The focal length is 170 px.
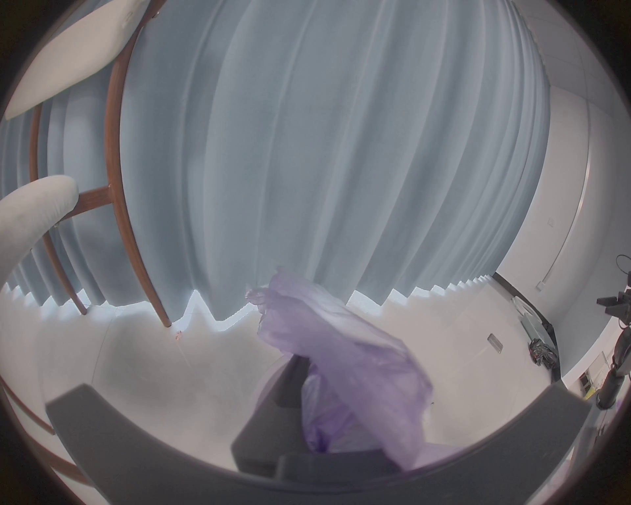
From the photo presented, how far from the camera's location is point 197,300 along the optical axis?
0.466 m

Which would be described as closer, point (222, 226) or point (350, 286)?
point (222, 226)

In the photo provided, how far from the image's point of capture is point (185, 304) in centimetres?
41.7

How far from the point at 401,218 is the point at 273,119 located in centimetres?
44.2

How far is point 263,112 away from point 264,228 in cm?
25.2

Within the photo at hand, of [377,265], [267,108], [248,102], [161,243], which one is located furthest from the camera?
[377,265]

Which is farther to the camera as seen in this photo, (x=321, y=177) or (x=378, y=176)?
(x=378, y=176)

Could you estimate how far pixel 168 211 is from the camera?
0.305 meters

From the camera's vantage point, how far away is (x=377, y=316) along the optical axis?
2.108ft

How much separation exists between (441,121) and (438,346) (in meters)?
0.800

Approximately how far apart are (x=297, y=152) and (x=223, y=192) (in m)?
0.158

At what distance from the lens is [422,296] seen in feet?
2.697

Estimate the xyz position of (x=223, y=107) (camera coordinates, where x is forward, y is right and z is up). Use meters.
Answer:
(0.188, -0.139, 0.220)

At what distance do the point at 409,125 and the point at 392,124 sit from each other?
0.127 ft

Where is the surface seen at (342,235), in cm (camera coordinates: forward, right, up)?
(45.7, 7.3, 4.8)

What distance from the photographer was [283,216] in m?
0.368

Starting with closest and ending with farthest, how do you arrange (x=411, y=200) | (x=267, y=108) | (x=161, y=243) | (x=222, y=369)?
1. (x=267, y=108)
2. (x=161, y=243)
3. (x=222, y=369)
4. (x=411, y=200)

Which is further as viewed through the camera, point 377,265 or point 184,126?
point 377,265

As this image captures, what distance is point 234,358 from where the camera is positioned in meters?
0.377

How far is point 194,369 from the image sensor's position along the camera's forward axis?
313 mm

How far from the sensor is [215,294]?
37.4 centimetres

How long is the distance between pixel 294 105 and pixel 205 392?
64.1cm

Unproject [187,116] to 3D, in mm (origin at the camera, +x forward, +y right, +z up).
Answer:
(240, -265, 282)
